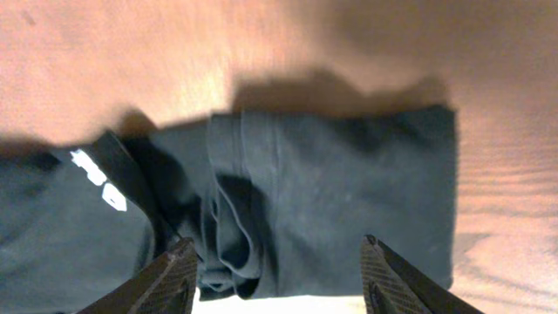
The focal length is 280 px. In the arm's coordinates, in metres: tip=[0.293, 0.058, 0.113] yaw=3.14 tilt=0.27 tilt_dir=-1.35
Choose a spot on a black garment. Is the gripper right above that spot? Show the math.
Black garment: at (275, 186)
Going straight down, the gripper lands at: (286, 182)
Error right in the picture ≈ -0.007 m
Error up in the picture ≈ -0.003 m
Picture right, in the arm's axes = (cos(yaw), sin(yaw)) = (cos(3.14), sin(3.14)) = (-1.000, 0.002)
Picture up, in the arm's axes = (-sin(yaw), cos(yaw)) = (-0.002, -1.000)
Move = error right × picture right + error up × picture up = -0.007 × (-1.000, 0.002) + (-0.003) × (-0.002, -1.000) = (0.007, 0.003) m
Goal = tip + move = (0.293, 0.058) + (0.007, 0.003) = (0.300, 0.061) m
Distance to move = √(0.007² + 0.003²) = 0.008 m
Lined up (within 0.02 m)? 0.008 < 0.02, so yes
